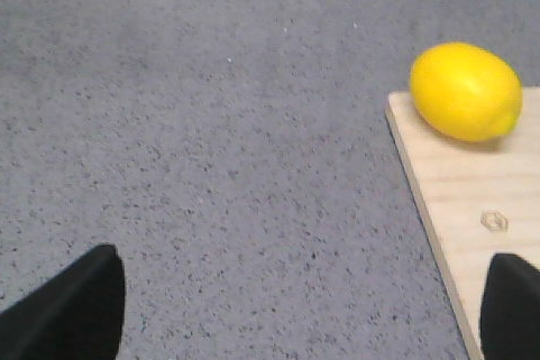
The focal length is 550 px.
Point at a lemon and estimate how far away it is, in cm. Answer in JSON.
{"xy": [467, 91], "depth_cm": 38.0}
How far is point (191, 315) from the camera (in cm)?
32.0
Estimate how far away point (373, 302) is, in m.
0.334
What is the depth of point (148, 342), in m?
0.308
